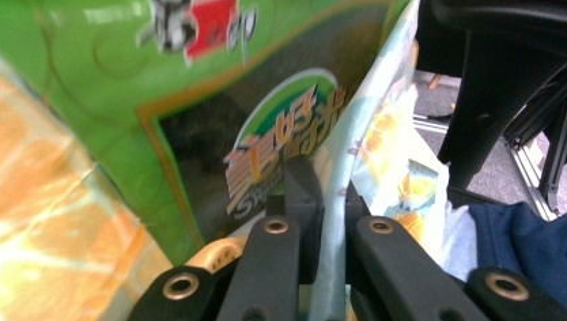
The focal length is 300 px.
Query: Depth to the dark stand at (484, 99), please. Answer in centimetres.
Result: Approximately 35.7 cm
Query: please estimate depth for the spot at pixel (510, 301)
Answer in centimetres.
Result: Approximately 5.3 cm
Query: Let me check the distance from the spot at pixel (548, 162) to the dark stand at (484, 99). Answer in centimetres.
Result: Approximately 93.5 cm
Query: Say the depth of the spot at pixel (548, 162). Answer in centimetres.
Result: Approximately 100.8 cm
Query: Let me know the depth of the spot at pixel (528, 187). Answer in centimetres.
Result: Approximately 104.8 cm
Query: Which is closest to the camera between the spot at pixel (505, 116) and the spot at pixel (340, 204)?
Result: The spot at pixel (340, 204)
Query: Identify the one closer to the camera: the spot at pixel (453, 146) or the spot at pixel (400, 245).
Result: The spot at pixel (400, 245)
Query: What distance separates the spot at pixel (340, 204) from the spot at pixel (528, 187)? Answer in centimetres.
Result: Approximately 129.4 cm
